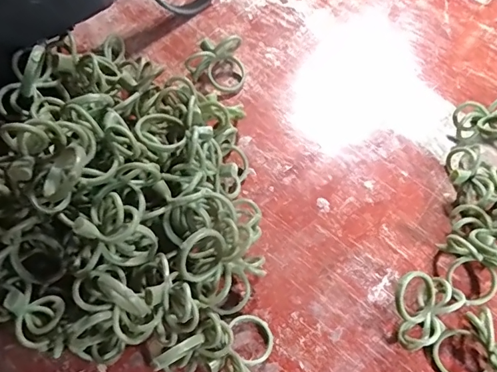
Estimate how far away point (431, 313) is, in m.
0.177
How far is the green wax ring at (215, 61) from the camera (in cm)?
24.3
